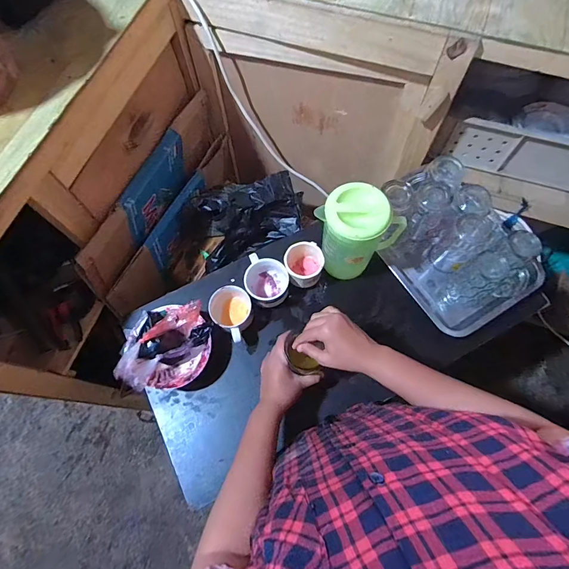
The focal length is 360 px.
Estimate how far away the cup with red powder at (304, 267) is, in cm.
73.9
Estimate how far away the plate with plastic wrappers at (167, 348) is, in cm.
68.3
